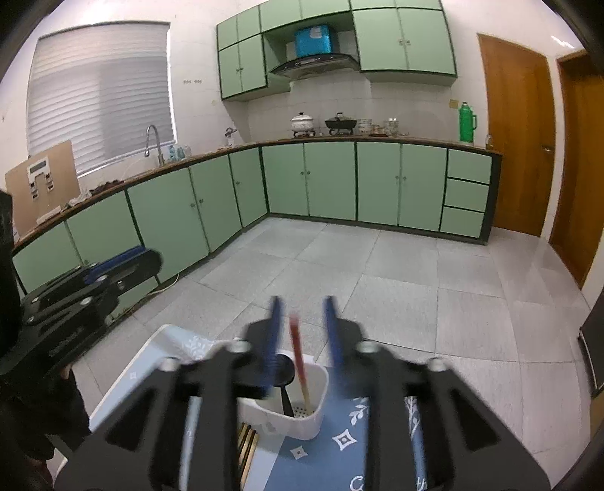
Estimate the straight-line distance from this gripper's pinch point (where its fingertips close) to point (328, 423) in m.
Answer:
0.25

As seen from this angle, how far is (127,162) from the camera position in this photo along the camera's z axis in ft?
4.52

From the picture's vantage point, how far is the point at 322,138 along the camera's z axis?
176.7 centimetres

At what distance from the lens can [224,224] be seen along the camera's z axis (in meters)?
1.81

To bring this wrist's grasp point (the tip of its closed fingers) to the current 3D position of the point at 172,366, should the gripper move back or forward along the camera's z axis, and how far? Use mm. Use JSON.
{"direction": "back", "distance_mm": 65}

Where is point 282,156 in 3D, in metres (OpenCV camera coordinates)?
(-0.193, -0.827, 2.007)

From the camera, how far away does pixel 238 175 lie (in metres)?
1.88

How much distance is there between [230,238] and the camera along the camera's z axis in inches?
75.00

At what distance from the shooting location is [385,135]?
1608 mm

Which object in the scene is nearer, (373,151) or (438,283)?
(438,283)

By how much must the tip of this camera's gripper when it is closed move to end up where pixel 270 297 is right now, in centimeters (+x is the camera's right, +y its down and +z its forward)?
(-19.0, 25.2, 116.2)

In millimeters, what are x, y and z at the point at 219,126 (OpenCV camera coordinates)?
(-913, -1310, 2166)

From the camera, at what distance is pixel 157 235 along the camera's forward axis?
50.54 inches

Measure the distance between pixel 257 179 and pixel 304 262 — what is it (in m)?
1.03

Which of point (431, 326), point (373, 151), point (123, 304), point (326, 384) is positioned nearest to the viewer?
point (326, 384)

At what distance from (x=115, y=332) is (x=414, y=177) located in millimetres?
2344

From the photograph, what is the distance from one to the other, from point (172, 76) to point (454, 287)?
284.4cm

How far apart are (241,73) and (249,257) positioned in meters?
1.87

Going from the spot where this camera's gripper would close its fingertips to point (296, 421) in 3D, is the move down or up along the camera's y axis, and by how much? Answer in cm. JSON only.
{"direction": "down", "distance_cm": 13.0}

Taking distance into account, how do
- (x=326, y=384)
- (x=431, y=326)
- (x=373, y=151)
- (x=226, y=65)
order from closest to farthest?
(x=326, y=384) < (x=431, y=326) < (x=373, y=151) < (x=226, y=65)

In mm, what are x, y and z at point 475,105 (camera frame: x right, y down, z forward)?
(1588, -1298, 1380)

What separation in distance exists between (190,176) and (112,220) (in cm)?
62.6

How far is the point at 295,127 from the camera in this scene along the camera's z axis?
199.5 cm

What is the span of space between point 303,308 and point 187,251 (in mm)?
935

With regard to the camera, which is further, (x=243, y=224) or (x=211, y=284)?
(x=243, y=224)

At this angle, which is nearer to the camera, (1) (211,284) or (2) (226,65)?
(1) (211,284)

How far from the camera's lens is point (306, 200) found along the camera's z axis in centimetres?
212.1
